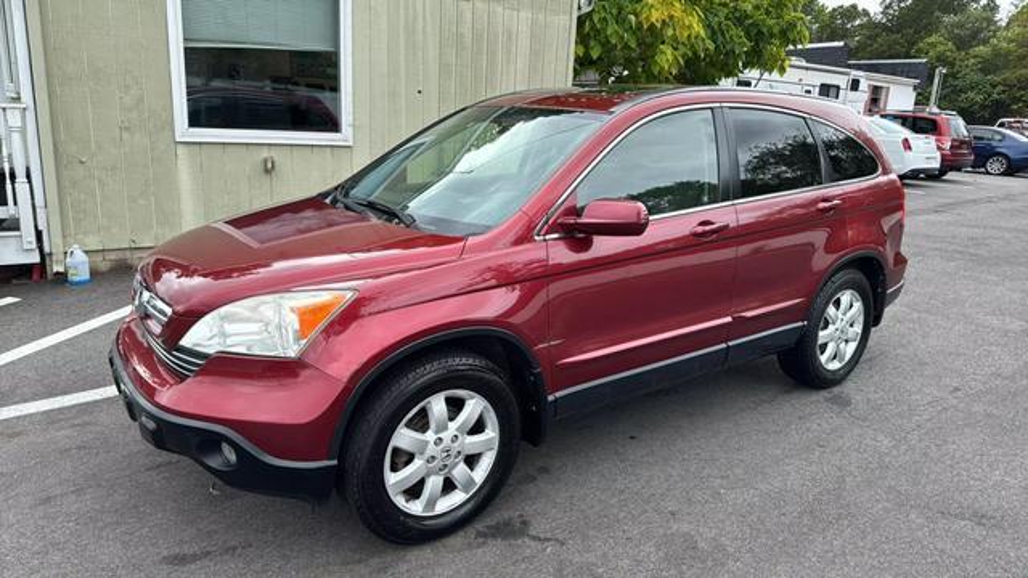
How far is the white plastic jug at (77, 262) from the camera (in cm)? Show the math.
Edge pixels: (75, 244), (79, 285)
Physical size ≈ 32.8 cm
Apparent size = sqrt((79 - 75)^2 + (285 - 244)^2) = 41 px
Focal length ≈ 750 px
Depth = focal length * physical size / apparent size = 750 * 32.8 / 41 = 600.0 cm
